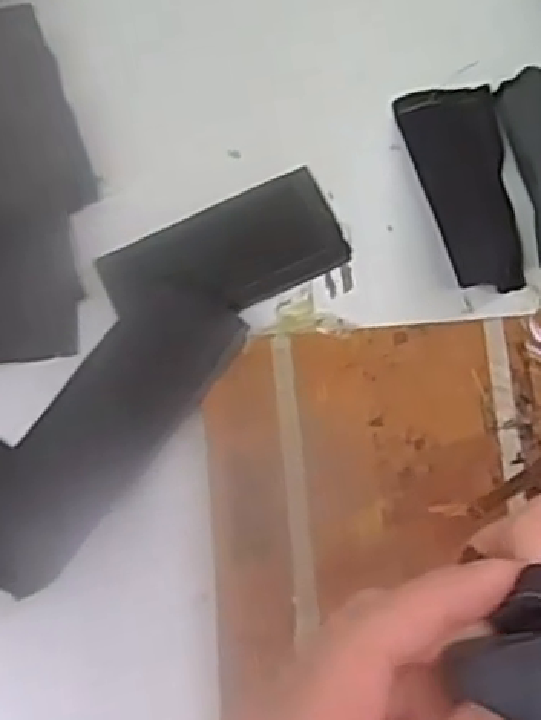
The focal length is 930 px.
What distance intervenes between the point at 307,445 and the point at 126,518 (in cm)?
8.8

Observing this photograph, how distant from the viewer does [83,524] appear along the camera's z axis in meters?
0.43

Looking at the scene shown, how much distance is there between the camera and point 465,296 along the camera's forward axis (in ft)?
1.48

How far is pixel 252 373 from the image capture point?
1.438 ft

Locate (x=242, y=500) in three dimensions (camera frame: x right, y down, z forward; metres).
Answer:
(-0.012, 0.062, 0.426)

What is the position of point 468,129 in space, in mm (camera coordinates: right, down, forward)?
(103, -121, 473)

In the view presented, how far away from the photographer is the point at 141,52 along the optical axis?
0.48 meters

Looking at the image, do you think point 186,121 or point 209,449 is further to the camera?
point 186,121

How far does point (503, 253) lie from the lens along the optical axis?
0.45 m

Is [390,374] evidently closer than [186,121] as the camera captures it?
Yes

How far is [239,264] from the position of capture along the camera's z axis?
1.505 feet

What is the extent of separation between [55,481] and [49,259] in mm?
106

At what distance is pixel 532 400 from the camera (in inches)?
16.92

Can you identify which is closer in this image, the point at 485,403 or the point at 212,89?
the point at 485,403

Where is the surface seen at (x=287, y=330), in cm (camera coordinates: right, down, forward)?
(0.9, -1.5, 44.6)

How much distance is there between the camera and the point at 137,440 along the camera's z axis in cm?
44.0

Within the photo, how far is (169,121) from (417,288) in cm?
15.4

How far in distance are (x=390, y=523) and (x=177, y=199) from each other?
191 mm

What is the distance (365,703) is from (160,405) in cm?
25.5

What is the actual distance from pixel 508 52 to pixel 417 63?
0.05 m

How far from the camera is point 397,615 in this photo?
212mm
